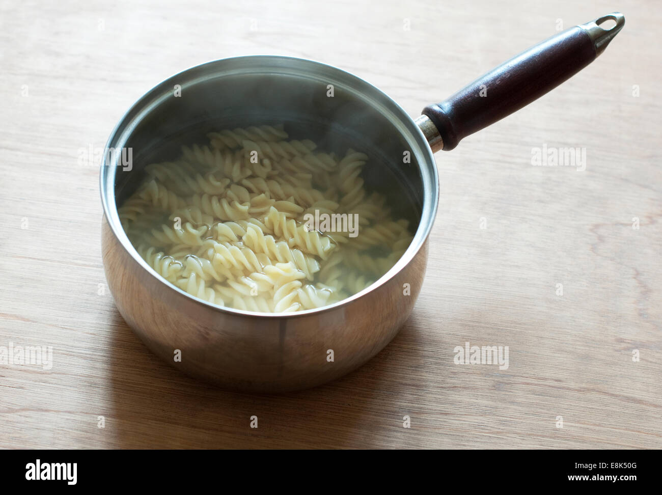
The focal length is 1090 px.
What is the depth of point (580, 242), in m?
0.664
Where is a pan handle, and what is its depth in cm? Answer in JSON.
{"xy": [516, 83], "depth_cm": 60.2}
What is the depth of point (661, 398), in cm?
60.8
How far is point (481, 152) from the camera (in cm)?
70.0
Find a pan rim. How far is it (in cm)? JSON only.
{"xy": [298, 71], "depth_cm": 62.4}
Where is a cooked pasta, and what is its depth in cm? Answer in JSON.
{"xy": [264, 222], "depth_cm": 63.3}
